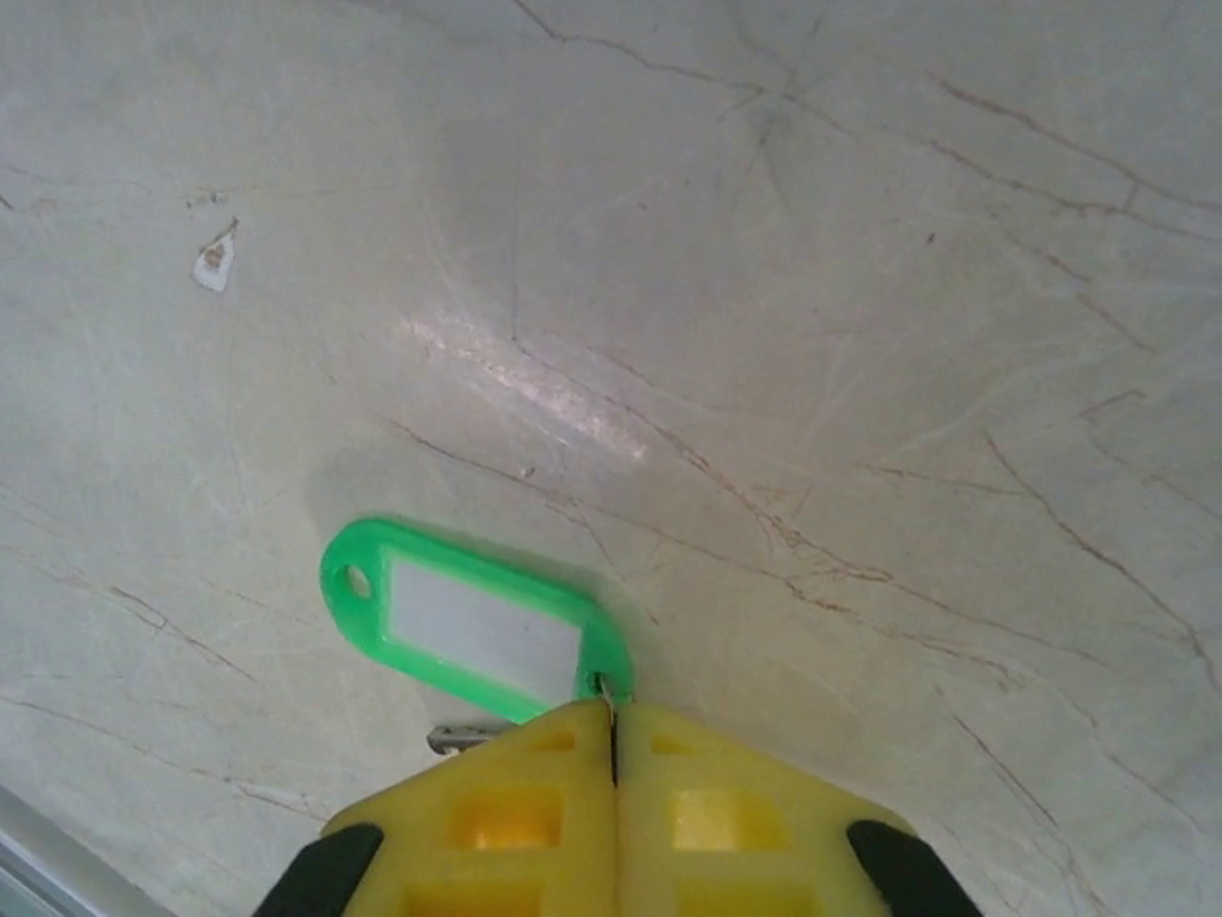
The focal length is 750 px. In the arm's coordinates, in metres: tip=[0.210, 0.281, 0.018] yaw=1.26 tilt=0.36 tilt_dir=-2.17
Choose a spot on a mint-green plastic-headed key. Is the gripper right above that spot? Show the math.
Mint-green plastic-headed key: at (493, 635)
Going straight down, the gripper lands at: (632, 707)
Offset right in the picture ≈ -0.019 m
Offset up in the picture ≈ 0.009 m
Picture right, in the arm's axes = (cos(yaw), sin(yaw)) = (cos(1.26), sin(1.26)) = (0.306, 0.952)
Picture up, in the arm's axes = (-sin(yaw), cos(yaw)) = (-0.952, 0.306)
Move = offset right × picture right + offset up × picture up = -0.019 × (0.306, 0.952) + 0.009 × (-0.952, 0.306) = (-0.014, -0.015) m
New position = tip + move = (0.210, 0.281) + (-0.014, -0.015) = (0.196, 0.266) m
Length of the move = √((-0.014)² + (-0.015)²) = 0.021 m
Lined up (within 0.02 m)? 0.021 ≥ 0.02, so no
